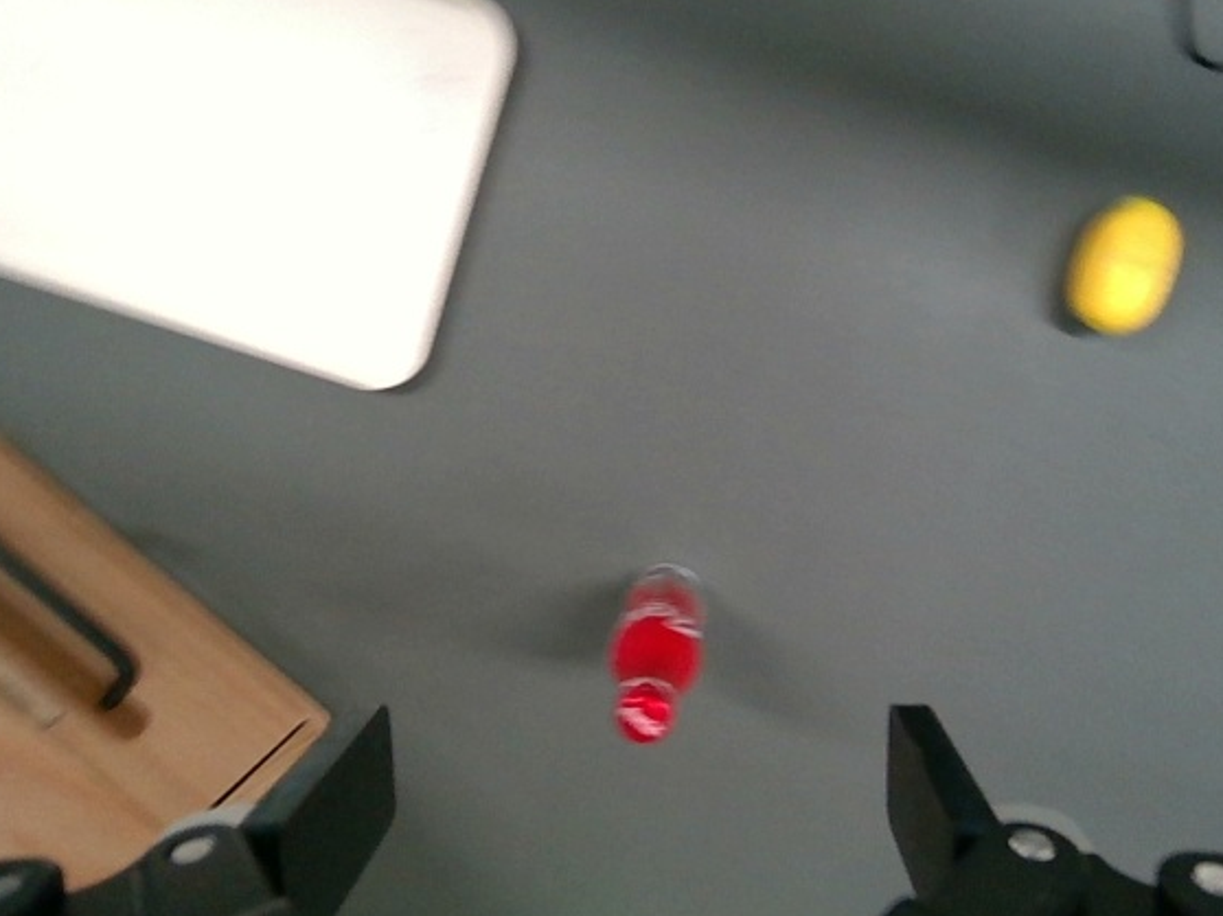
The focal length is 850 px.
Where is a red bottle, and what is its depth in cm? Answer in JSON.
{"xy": [654, 651], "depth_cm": 48.0}
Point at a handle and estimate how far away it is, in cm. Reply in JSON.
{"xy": [71, 616], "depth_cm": 51.4}
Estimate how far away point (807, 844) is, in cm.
63.6
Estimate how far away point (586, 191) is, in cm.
57.3
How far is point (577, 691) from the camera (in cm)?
62.2
